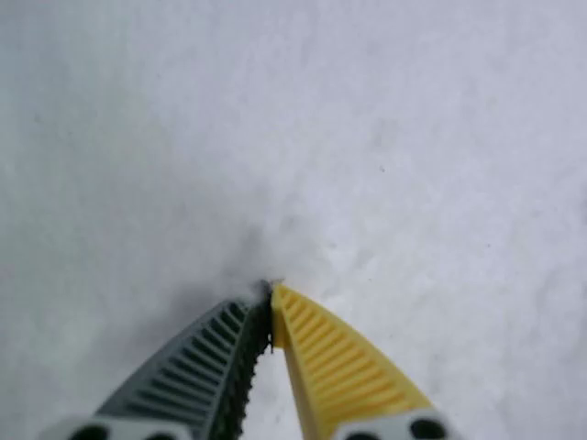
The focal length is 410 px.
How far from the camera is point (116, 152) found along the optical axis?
124mm

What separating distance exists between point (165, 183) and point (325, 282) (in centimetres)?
5.7

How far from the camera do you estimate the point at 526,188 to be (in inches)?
5.08

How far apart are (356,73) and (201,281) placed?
0.258 feet

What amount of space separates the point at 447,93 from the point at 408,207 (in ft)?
0.119

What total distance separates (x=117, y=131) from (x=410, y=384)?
10.4 cm

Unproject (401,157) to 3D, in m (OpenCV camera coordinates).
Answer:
(0.033, -0.019, 0.127)

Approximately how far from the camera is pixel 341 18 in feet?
0.405

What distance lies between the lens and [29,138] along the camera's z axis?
123 millimetres

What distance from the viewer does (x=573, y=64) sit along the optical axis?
0.127 m

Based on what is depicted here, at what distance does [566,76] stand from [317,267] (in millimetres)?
96

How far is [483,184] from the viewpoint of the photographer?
12.8cm

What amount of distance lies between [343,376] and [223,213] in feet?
0.198

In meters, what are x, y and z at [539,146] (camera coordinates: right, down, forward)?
(0.076, -0.023, 0.128)

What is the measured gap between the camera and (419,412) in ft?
0.253

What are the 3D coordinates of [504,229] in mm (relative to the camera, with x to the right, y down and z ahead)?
(66, 3, 130)

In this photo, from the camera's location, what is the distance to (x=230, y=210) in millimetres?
126

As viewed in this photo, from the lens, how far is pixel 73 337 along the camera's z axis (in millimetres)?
127
